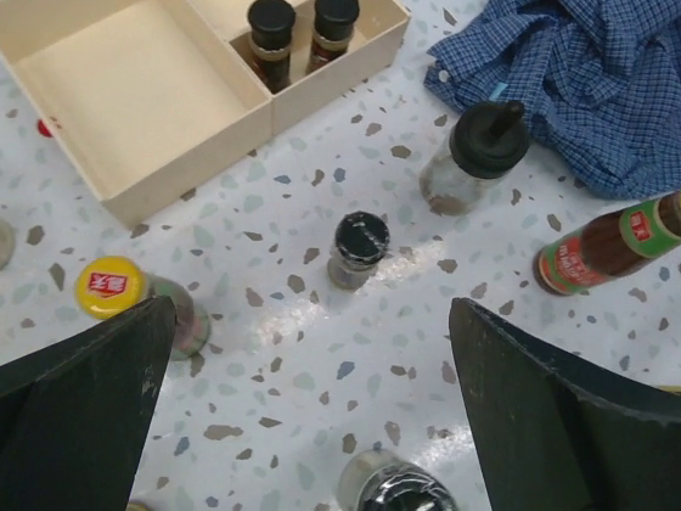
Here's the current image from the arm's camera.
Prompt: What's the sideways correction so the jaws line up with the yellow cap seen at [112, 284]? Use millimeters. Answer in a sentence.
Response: The side-to-side move that centers the gripper on the yellow cap seen at [112, 284] is 104 mm left.

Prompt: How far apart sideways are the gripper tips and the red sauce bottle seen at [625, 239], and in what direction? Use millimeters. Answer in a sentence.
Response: Laterally, the red sauce bottle seen at [625, 239] lies away from the gripper tips by 225 mm right.

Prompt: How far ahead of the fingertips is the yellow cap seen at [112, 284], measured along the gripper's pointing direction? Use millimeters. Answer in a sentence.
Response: For the fingertips to be even with the yellow cap seen at [112, 284], the arm must advance 58 mm.

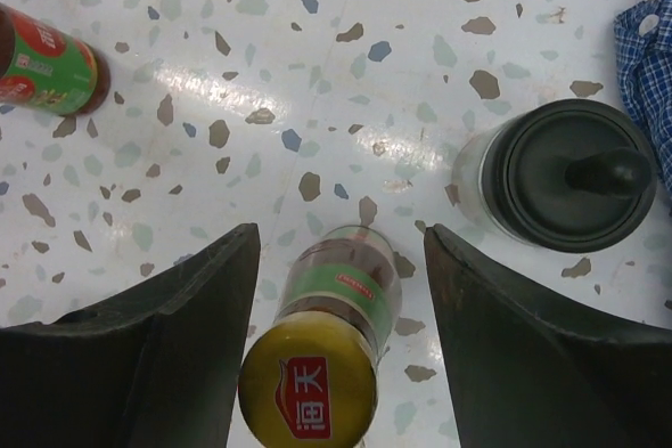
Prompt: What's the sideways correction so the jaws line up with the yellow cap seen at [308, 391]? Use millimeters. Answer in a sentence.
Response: The side-to-side move that centers the gripper on the yellow cap seen at [308, 391] is 7 mm left.

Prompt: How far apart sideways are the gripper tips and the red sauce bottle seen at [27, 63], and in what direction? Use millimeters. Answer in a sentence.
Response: Laterally, the red sauce bottle seen at [27, 63] lies away from the gripper tips by 168 mm left.

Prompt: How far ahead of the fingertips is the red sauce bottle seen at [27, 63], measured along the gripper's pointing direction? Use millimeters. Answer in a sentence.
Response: For the fingertips to be even with the red sauce bottle seen at [27, 63], the arm must advance 118 mm.

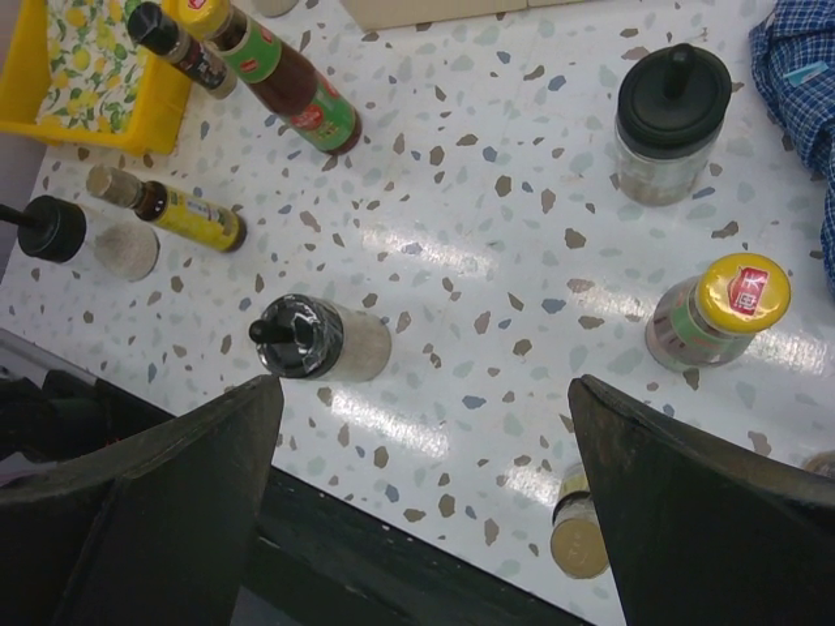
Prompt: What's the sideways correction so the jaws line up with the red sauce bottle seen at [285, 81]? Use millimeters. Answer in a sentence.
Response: The side-to-side move that centers the gripper on the red sauce bottle seen at [285, 81] is 110 mm left.

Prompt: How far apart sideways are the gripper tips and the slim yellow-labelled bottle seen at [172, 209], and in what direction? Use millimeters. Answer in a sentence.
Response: Laterally, the slim yellow-labelled bottle seen at [172, 209] lies away from the gripper tips by 221 mm left.

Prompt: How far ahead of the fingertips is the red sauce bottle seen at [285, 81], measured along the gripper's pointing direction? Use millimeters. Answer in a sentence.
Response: For the fingertips to be even with the red sauce bottle seen at [285, 81], the arm must advance 315 mm.

